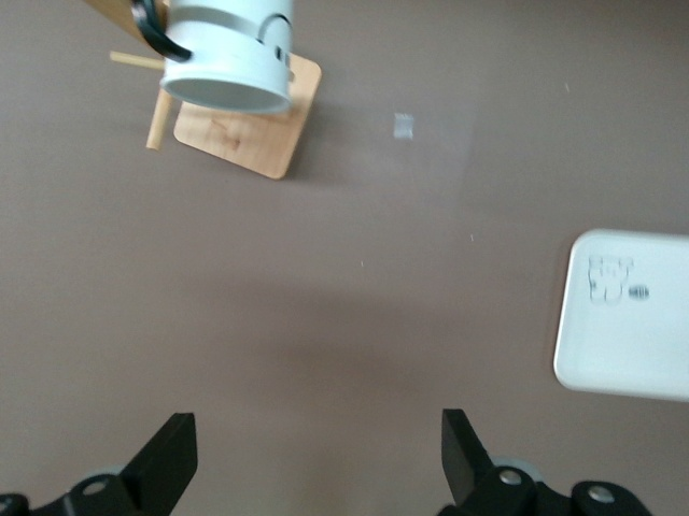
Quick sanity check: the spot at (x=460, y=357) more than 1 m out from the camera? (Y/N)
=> N
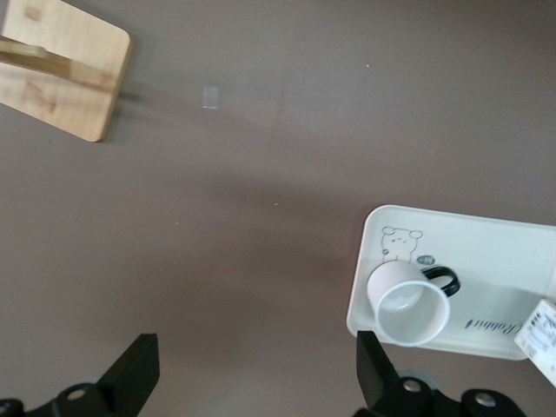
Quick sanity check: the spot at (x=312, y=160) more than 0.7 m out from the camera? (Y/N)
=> N
